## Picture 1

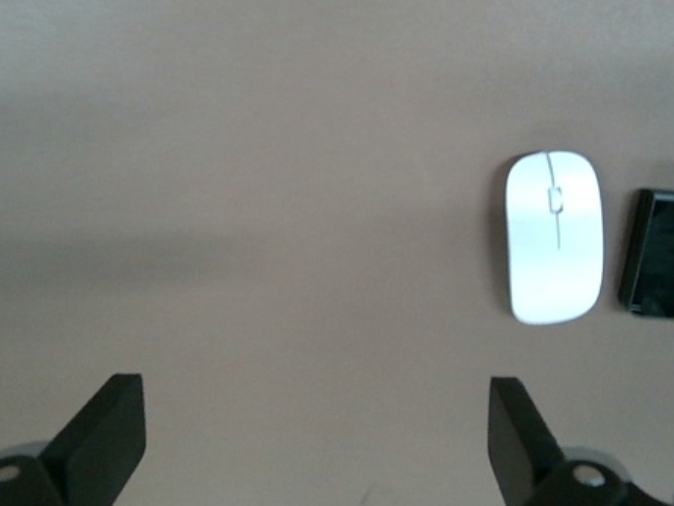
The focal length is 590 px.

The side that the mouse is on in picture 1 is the right.
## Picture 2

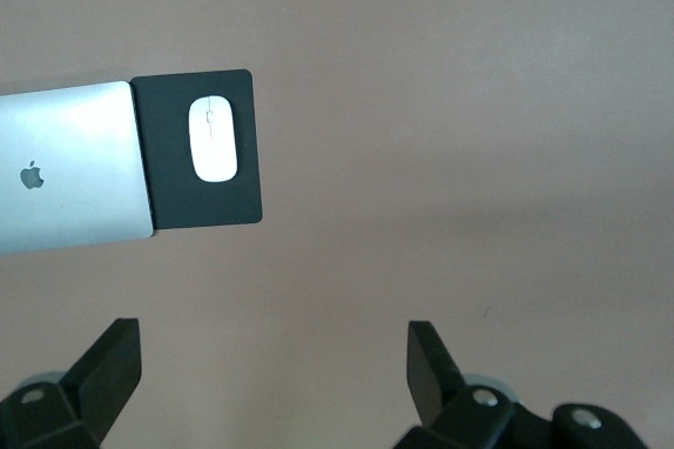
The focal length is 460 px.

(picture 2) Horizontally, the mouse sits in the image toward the left.
